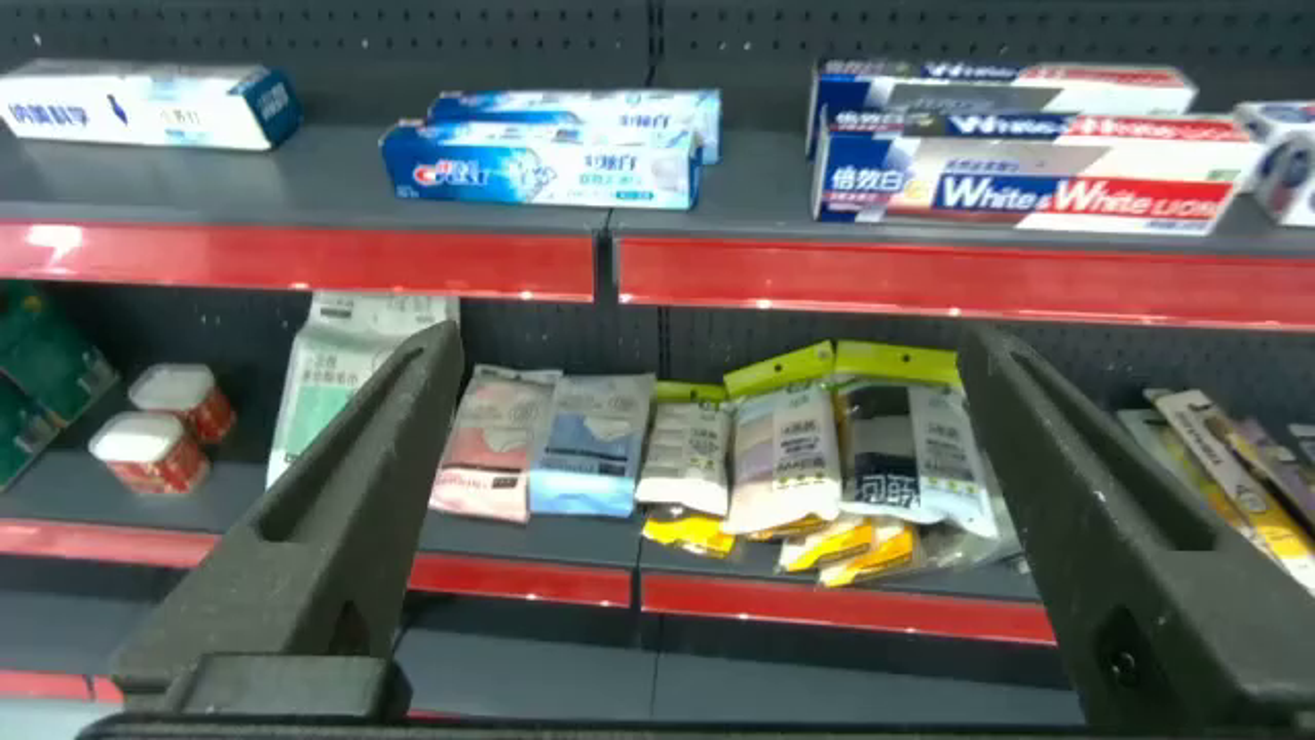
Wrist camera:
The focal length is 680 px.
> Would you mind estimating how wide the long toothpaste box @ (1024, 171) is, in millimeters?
Best guess: 65 millimeters.
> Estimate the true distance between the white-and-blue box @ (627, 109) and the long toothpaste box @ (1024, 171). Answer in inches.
Somewhere around 9.6 inches.
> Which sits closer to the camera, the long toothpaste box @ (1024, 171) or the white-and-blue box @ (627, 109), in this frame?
It's the long toothpaste box.
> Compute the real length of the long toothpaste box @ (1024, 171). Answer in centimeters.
Roughly 23.1 centimeters at its longest.
